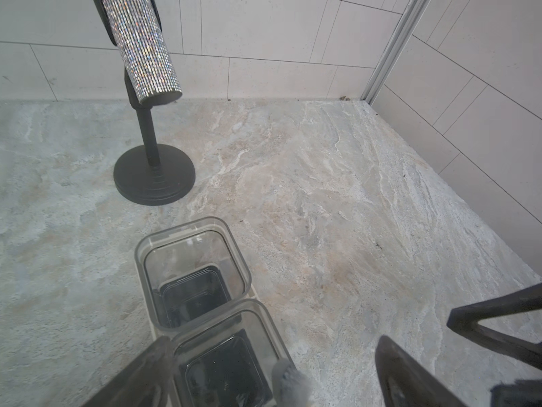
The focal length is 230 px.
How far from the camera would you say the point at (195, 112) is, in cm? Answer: 47.0 centimetres from the camera.
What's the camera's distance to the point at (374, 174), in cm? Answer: Maybe 47.7 centimetres.
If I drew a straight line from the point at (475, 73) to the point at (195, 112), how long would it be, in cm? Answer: 59.7 centimetres or so.
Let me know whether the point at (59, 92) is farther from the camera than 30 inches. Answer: no
